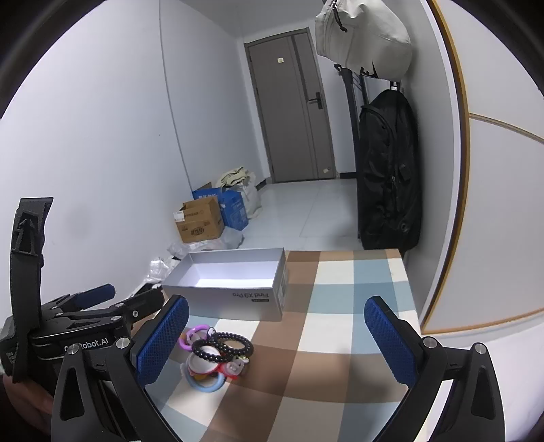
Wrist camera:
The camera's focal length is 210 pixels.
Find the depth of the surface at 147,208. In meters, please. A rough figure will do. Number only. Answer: 1.1
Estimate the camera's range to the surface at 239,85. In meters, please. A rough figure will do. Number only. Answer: 2.0
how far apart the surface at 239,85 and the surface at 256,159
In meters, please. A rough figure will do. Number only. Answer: 1.0
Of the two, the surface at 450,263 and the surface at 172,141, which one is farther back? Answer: surface at 172,141
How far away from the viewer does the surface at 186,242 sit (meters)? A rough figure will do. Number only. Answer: 1.2
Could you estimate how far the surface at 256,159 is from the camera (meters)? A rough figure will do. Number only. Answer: 2.5
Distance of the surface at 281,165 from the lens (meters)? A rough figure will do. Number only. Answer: 2.6
